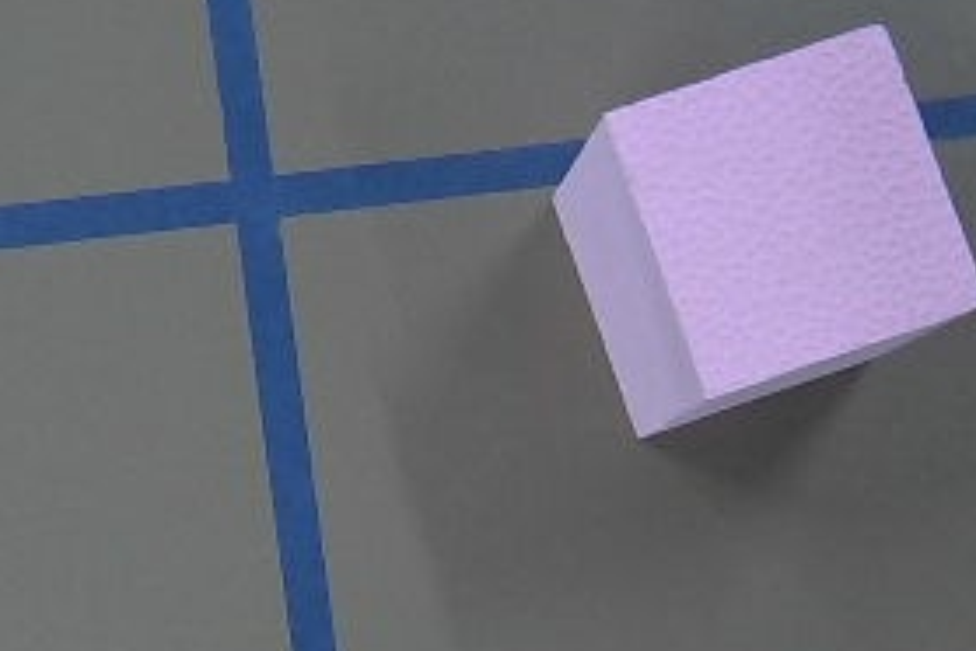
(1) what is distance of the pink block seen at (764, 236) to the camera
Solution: ~31 centimeters
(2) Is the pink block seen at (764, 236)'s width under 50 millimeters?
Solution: no
